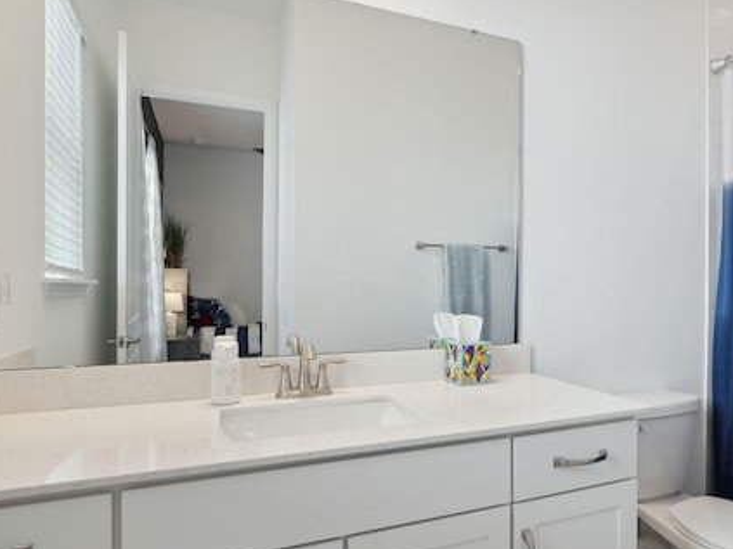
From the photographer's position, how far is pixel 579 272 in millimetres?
1734

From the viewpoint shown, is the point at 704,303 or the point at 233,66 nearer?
the point at 233,66

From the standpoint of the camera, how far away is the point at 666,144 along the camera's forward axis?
1.88 meters

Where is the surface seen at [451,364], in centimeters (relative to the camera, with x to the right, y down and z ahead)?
(26, 28, 148)

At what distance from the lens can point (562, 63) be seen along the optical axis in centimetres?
174

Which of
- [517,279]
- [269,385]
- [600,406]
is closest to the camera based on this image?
[600,406]

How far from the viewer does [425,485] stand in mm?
967

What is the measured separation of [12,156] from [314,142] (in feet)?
2.30

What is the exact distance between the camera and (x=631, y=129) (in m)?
1.83

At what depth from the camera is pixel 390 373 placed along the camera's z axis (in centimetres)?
150

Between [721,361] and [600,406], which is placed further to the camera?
[721,361]

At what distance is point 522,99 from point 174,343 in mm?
1336

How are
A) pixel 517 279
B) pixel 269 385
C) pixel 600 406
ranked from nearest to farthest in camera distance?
pixel 600 406, pixel 269 385, pixel 517 279

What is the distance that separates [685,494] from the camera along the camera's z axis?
5.55 feet

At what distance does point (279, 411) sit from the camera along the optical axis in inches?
49.5

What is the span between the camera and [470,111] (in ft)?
5.47

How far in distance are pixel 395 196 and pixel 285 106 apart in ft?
1.33

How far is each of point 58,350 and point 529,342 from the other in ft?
4.40

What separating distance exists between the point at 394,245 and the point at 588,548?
3.23 ft

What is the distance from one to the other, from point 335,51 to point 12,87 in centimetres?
79

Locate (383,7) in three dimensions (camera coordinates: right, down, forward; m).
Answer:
(0.06, -0.81, 1.57)

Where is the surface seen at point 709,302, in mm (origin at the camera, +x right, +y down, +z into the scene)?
(1443, 115, 1916)

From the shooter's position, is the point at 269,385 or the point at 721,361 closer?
the point at 269,385
